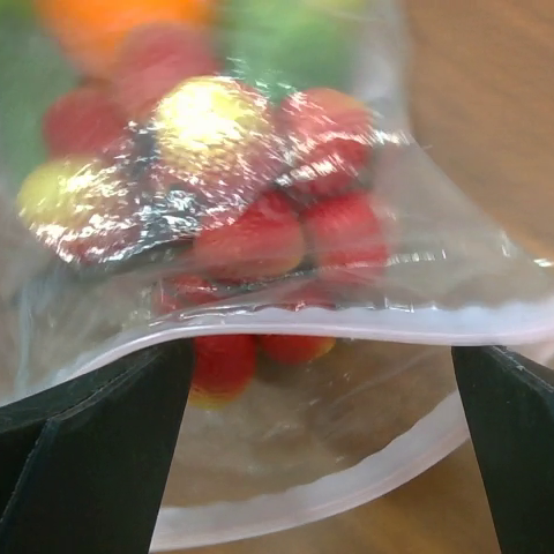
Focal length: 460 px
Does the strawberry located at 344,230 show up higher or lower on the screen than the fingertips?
higher
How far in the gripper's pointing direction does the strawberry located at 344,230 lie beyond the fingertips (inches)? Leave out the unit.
1.5
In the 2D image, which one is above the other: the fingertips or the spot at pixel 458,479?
the fingertips
